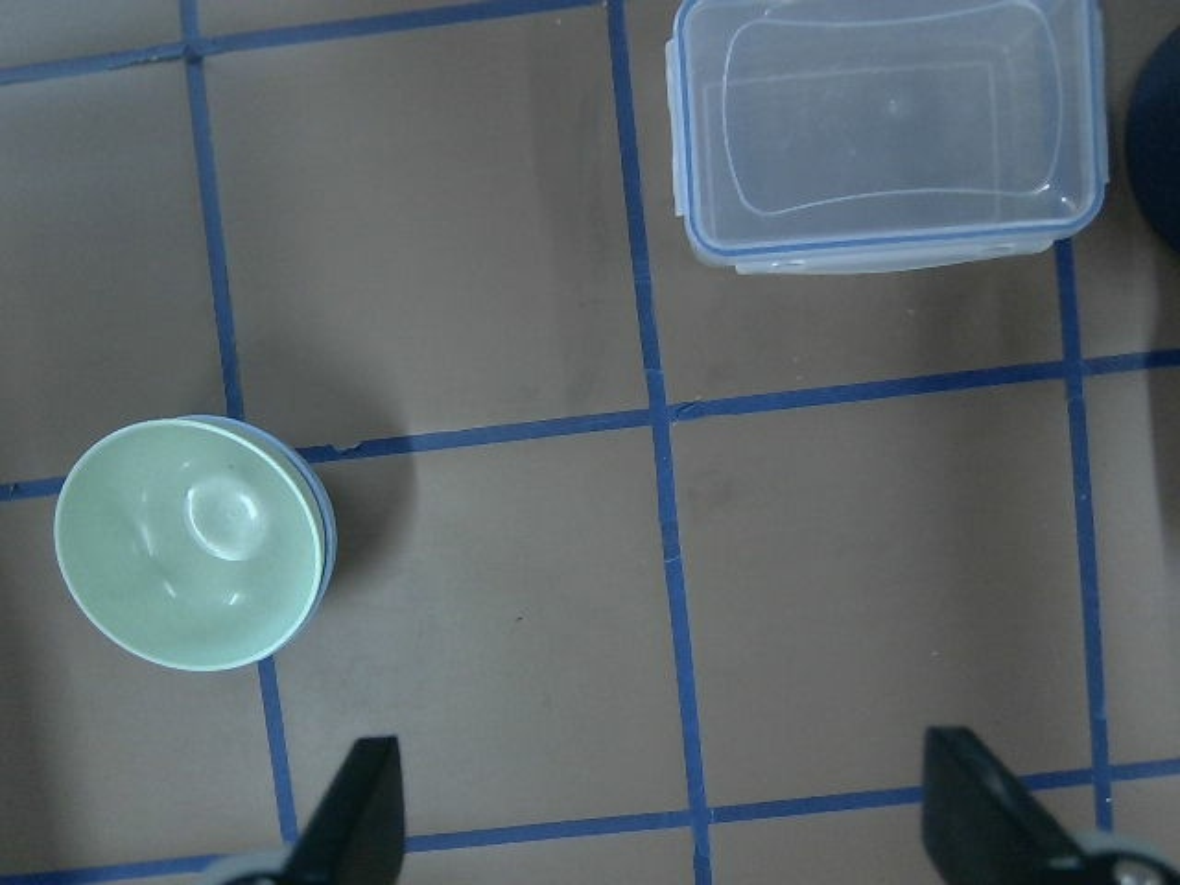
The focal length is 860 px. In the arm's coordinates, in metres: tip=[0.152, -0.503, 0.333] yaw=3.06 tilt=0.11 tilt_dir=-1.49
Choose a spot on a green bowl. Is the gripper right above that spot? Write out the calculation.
Green bowl: at (185, 542)
Where the gripper would land: (631, 548)
Offset right in the picture ≈ -0.255 m
Offset up in the picture ≈ 0.010 m
Picture right, in the arm's axes = (cos(yaw), sin(yaw)) = (cos(3.06), sin(3.06)) = (-0.997, 0.082)
Picture up, in the arm's axes = (-sin(yaw), cos(yaw)) = (-0.082, -0.997)
Move = offset right × picture right + offset up × picture up = -0.255 × (-0.997, 0.082) + 0.010 × (-0.082, -0.997) = (0.253, -0.031) m
Goal = tip + move = (0.152, -0.503) + (0.253, -0.031) = (0.405, -0.534) m
Distance to move = √(0.253² + (-0.031)²) = 0.255 m
Lined up (within 0.02 m)? 0.255 ≥ 0.02, so no
